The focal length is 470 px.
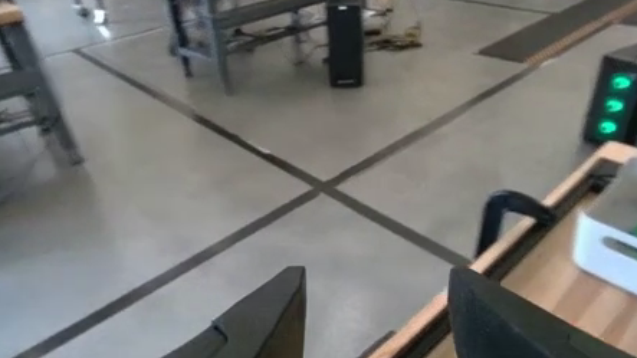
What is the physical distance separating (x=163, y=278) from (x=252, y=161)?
982 millimetres

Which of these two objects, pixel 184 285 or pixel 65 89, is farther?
pixel 65 89

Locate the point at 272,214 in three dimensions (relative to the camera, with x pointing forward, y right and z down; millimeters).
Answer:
(2290, -223, 178)

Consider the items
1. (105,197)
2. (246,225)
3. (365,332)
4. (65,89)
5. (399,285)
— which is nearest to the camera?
(365,332)

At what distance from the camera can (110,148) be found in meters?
3.039

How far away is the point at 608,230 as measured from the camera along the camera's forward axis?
525 millimetres

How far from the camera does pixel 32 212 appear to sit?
97.68 inches

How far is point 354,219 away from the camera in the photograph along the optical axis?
219.8 centimetres

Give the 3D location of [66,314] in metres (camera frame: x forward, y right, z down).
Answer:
(1.827, -0.981, 0.529)

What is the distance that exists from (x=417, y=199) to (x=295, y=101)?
1497mm

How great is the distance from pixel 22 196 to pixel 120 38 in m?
3.058

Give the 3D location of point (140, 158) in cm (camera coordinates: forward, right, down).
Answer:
(289.4, -107.9, -11.8)

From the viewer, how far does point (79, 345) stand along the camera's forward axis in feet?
5.507

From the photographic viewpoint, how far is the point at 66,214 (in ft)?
8.012

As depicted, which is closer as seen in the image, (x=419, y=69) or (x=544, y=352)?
(x=544, y=352)

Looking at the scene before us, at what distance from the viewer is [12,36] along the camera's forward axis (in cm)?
263.0

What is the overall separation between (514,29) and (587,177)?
4376 millimetres

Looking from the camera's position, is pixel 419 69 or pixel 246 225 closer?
pixel 246 225

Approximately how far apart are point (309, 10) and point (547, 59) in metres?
2.273

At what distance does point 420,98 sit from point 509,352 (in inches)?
134.01

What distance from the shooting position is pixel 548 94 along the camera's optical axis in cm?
324.6

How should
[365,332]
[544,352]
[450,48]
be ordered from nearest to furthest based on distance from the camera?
[544,352] → [365,332] → [450,48]

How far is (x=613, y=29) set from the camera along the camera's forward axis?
173.87 inches
